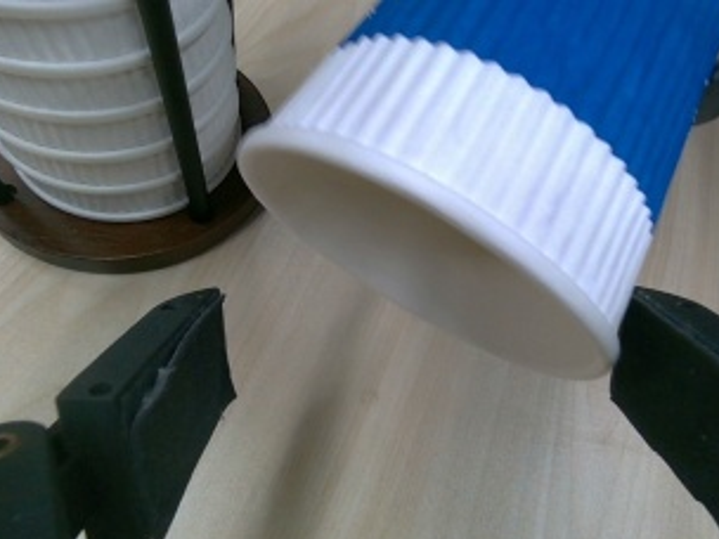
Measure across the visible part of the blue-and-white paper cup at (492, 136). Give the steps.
Real size ≈ 5.7 cm
Edge pixels: (313, 75), (662, 194)
Size in the image = √((662 − 313)² + (194 − 75)²) = 369 px
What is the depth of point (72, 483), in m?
0.060
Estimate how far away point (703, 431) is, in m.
0.067
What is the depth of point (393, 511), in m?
0.153
